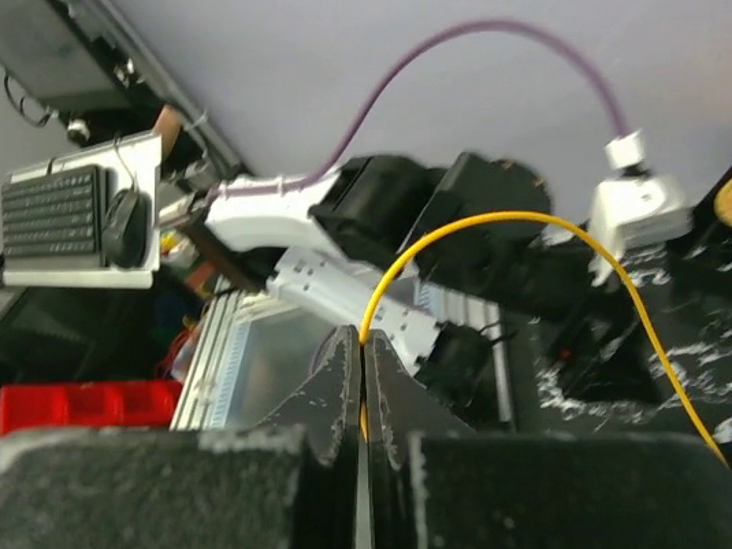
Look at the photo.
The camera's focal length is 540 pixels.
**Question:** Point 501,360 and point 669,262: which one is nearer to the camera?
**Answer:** point 669,262

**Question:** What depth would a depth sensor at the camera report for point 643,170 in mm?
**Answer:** approx. 352 millimeters

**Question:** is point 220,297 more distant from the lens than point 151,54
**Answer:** yes

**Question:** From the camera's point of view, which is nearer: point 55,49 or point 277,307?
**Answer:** point 55,49

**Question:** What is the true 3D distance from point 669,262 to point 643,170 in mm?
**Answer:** approx. 324 millimeters

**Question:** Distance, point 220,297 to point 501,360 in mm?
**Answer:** approx. 634 millimeters

